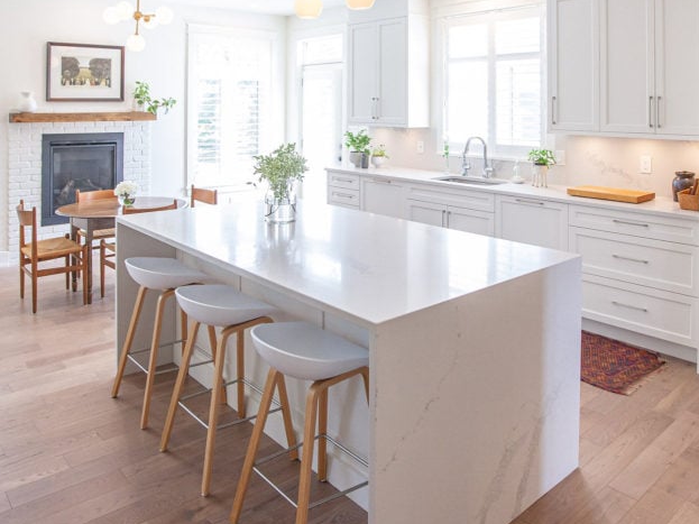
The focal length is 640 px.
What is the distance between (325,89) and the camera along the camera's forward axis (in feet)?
23.9

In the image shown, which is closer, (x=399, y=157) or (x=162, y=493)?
(x=162, y=493)

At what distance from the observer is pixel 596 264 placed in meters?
4.30

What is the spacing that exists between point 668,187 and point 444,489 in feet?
10.8

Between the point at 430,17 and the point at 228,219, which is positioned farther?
the point at 430,17

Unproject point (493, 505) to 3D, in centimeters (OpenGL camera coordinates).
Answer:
(51, -86, -232)

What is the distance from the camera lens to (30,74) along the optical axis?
596 centimetres

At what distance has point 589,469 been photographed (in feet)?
9.07

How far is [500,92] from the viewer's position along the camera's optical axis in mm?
5440

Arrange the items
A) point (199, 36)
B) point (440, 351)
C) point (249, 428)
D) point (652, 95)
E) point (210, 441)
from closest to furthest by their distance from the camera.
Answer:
point (440, 351) < point (210, 441) < point (249, 428) < point (652, 95) < point (199, 36)

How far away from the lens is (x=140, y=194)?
6.86 m

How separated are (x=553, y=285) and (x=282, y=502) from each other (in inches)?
52.7

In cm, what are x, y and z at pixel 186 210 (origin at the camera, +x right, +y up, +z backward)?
(-96, 31, -375)

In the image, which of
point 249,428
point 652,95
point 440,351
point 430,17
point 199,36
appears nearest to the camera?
point 440,351

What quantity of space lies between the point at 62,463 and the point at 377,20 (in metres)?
4.72

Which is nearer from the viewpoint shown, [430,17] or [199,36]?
[430,17]

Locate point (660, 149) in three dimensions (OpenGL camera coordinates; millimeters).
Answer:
(2167, 787, -4466)

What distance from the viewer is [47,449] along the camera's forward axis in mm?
2888

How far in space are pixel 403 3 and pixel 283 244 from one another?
3734mm

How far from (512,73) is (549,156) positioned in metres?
0.90

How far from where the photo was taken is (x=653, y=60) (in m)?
4.09

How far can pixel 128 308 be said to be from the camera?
3723 millimetres

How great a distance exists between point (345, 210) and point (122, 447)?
5.60 feet
